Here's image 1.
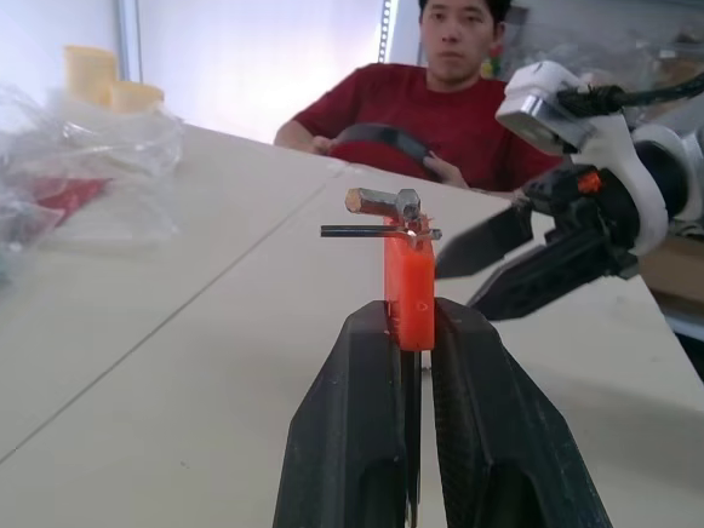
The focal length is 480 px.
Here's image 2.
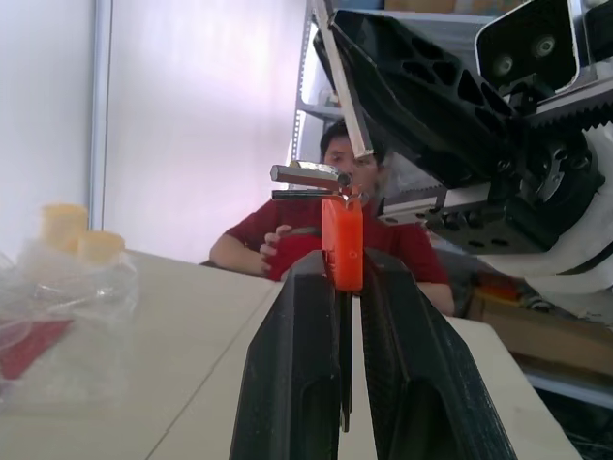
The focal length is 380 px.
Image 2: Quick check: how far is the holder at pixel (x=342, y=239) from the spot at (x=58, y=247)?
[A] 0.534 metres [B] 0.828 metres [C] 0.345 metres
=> A
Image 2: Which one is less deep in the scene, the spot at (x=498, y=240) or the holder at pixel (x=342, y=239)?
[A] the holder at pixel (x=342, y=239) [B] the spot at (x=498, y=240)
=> A
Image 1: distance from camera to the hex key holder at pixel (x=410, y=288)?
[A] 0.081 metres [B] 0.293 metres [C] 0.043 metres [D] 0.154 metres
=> A
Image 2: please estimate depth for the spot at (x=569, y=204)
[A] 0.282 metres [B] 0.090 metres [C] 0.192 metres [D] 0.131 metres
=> D
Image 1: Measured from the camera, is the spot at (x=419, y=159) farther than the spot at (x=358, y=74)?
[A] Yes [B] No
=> B
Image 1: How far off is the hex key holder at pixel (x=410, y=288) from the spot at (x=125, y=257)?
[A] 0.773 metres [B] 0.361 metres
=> B
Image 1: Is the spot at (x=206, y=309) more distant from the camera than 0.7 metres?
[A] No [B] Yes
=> A
